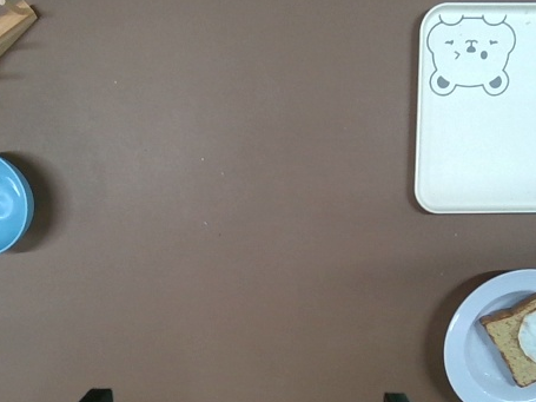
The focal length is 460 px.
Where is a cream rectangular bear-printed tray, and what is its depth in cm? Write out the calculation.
Position in the image: (535, 92)
Opposite edges: (533, 4), (533, 211)
Apparent span = 211 − 4 = 207 px
Physical span ≈ 26.8 cm
Depth = focal length × physical span / apparent span = 460 × 26.8 / 207 = 59.6 cm
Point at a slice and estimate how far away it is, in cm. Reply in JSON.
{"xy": [503, 325], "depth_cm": 59.3}
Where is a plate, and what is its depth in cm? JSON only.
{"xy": [480, 376], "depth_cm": 63.9}
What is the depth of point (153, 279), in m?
0.629
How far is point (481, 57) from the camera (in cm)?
59.1
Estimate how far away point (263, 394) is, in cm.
65.6
